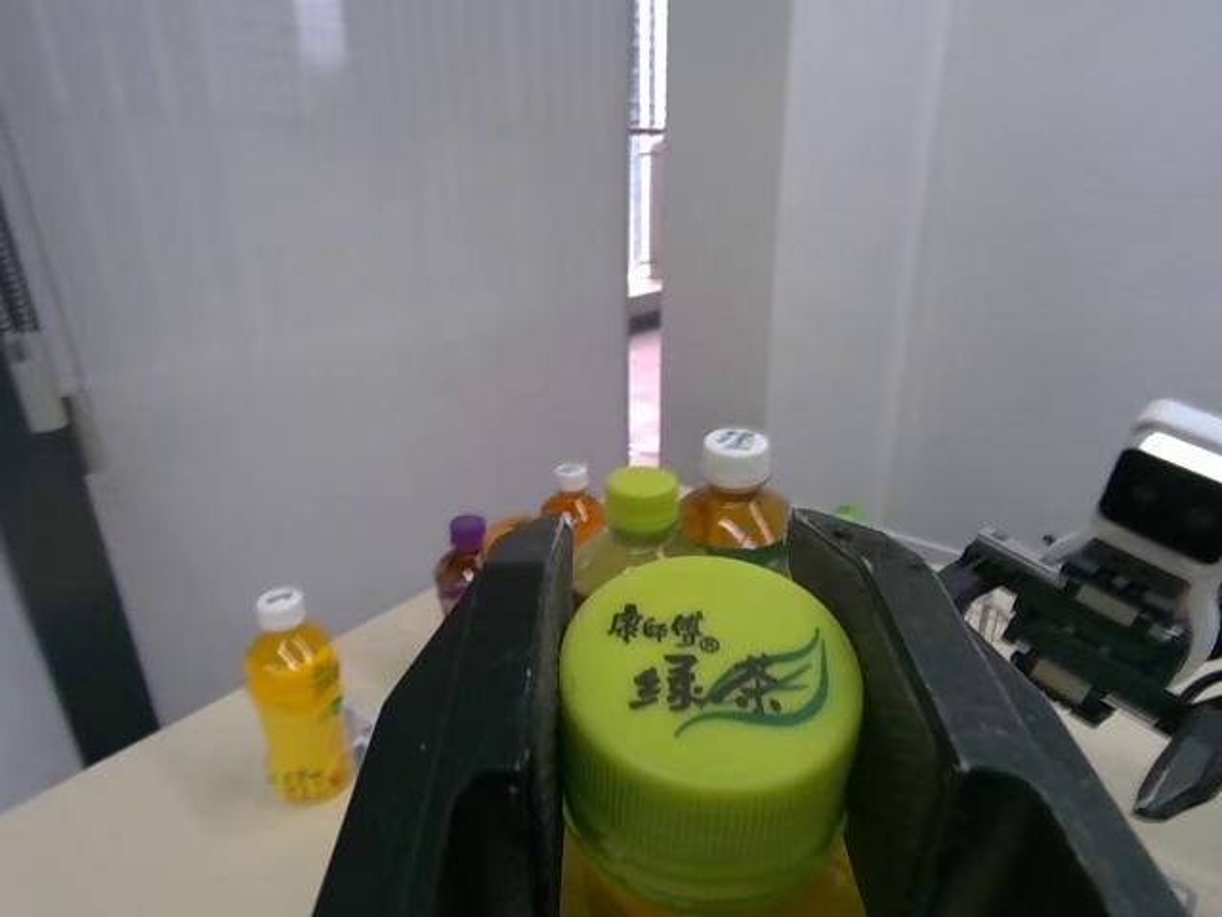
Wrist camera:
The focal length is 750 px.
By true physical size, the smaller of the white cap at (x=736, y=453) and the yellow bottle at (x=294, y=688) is the white cap.
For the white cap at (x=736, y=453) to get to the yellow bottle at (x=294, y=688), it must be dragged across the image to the left.
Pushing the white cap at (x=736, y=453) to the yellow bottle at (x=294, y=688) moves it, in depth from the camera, farther
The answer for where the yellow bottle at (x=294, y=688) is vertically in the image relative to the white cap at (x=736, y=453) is down.
